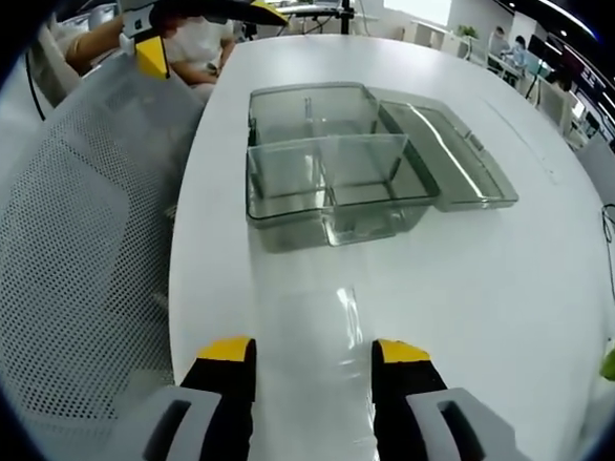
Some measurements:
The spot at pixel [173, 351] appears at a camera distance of 11.6 cm.
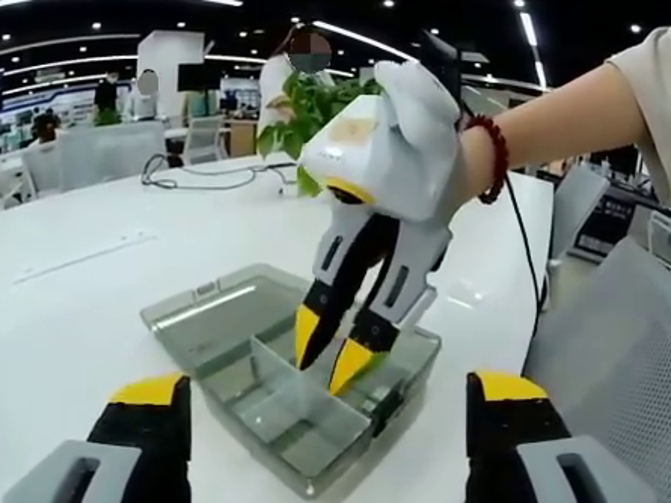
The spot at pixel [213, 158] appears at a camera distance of 291.4 cm.
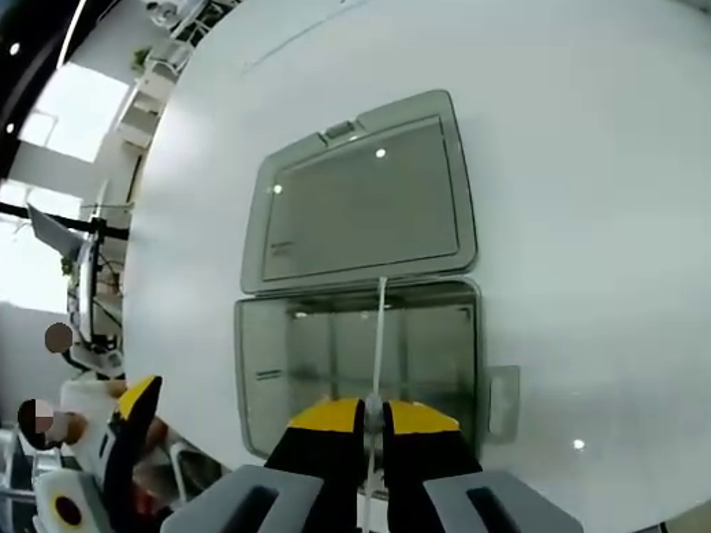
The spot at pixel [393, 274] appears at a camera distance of 14.6 cm.
